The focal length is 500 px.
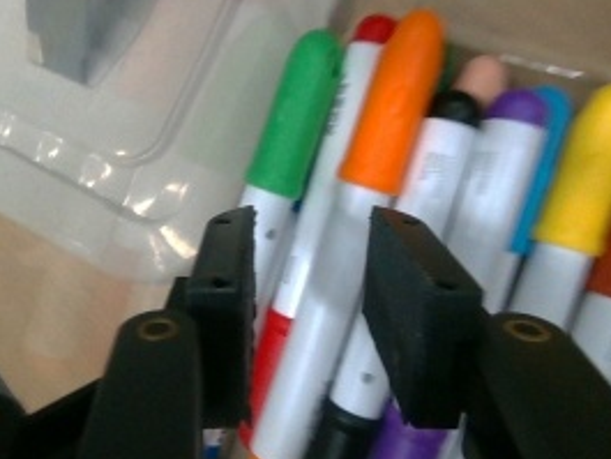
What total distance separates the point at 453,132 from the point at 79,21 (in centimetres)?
14.1

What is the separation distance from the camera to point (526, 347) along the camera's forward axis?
7.0 centimetres

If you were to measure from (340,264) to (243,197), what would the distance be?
1.34 inches

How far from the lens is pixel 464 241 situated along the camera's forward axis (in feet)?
0.445

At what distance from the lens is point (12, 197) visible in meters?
0.187

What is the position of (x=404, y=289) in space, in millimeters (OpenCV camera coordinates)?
(16, 10, 83)

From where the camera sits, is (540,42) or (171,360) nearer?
(171,360)

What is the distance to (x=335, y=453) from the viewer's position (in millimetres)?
136

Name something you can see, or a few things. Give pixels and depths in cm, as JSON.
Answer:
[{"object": "orange-capped marker", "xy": [390, 100], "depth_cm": 12.9}]

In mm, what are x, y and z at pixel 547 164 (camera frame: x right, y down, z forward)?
(66, -18, 143)

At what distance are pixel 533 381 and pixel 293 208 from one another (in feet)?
0.307

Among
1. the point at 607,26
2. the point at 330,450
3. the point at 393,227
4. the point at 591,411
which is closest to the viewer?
the point at 591,411

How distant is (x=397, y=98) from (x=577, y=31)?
0.074 metres

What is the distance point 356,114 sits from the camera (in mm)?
143

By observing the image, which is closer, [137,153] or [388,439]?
[388,439]

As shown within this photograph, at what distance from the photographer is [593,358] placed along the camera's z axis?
140 millimetres

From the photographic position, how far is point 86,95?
7.11 inches

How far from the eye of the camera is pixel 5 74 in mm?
188
